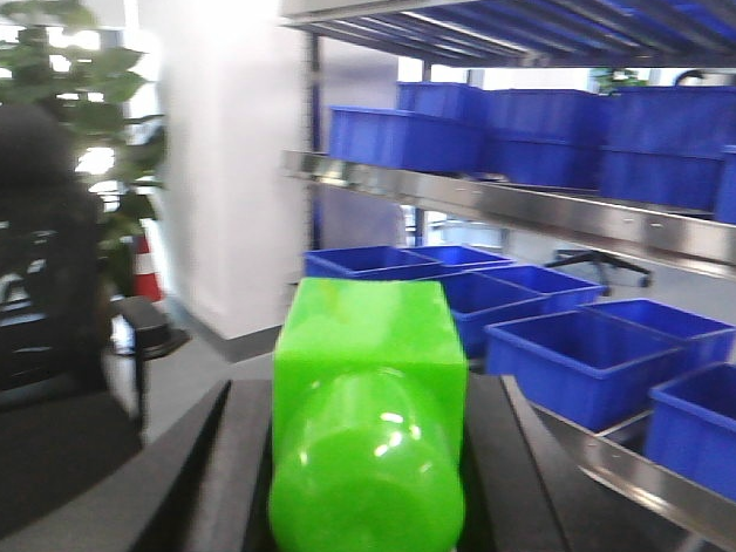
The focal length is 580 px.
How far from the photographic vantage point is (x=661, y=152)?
1.566 m

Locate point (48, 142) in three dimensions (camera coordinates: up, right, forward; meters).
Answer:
(0.327, -0.781, 1.394)

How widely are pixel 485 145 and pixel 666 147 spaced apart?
0.564 meters

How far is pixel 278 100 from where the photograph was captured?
2.095m

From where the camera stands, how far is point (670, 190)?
157.7cm

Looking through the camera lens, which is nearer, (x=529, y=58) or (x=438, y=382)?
(x=438, y=382)

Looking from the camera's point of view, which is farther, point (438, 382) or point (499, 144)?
point (499, 144)

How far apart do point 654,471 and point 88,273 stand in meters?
1.393

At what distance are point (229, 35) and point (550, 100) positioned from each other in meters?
1.083

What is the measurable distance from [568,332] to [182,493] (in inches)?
73.14

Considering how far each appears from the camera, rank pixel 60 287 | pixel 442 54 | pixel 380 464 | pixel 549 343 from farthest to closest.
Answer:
pixel 442 54 > pixel 549 343 > pixel 60 287 > pixel 380 464

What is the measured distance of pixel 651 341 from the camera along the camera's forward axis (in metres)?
1.678

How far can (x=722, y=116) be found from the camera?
145.3 centimetres

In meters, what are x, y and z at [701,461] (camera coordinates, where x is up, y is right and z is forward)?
(-0.384, 0.692, 1.242)

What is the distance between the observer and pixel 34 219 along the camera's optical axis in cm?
145.0

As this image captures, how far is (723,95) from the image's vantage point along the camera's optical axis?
142.4 centimetres

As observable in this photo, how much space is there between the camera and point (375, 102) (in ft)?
7.677

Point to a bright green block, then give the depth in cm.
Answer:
[369,394], 8.6 cm
